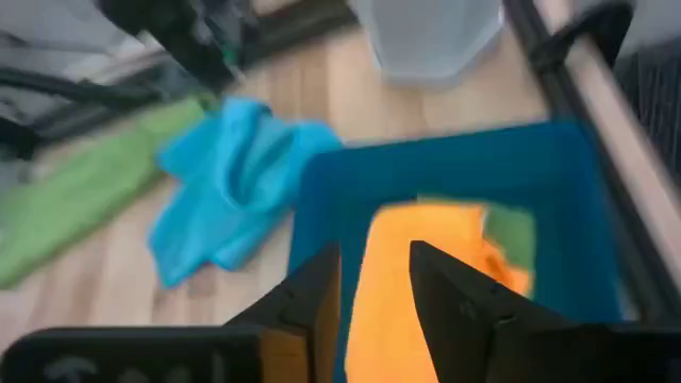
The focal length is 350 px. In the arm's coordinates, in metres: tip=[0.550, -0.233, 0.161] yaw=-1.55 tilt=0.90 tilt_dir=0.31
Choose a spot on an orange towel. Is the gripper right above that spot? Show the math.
Orange towel: pixel (399, 287)
Going straight down, the gripper lands at: (436, 320)
Error right in the picture ≈ -0.015 m
Error up in the picture ≈ 0.013 m
Picture right, in the arm's axes = (cos(yaw), sin(yaw)) = (cos(-1.55), sin(-1.55)) = (0.021, -1.000)
Picture up, in the arm's axes = (-sin(yaw), cos(yaw)) = (1.000, 0.021)
Move = error right × picture right + error up × picture up = -0.015 × (0.021, -1.000) + 0.013 × (1.000, 0.021) = (0.013, 0.015) m
New position = tip + move = (0.550, -0.233) + (0.013, 0.015) = (0.563, -0.218) m
Distance to move = √(0.013² + 0.015²) = 0.01985 m
Lined up (within 0.02 m)? 0.01985 < 0.02, so yes
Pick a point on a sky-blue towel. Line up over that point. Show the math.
Sky-blue towel: pixel (230, 186)
Going straight down, the gripper lands at: (436, 320)
Error right in the picture ≈ -0.169 m
Error up in the picture ≈ 0.124 m
Picture right, in the arm's axes = (cos(yaw), sin(yaw)) = (cos(-1.55), sin(-1.55)) = (0.021, -1.000)
Picture up, in the arm's axes = (-sin(yaw), cos(yaw)) = (1.000, 0.021)
Move = error right × picture right + error up × picture up = -0.169 × (0.021, -1.000) + 0.124 × (1.000, 0.021) = (0.120, 0.172) m
New position = tip + move = (0.550, -0.233) + (0.120, 0.172) = (0.670, -0.061) m
Distance to move = √(0.120² + 0.172²) = 0.210 m
Lined up already (within 0.02 m)? 0.210 ≥ 0.02, so no
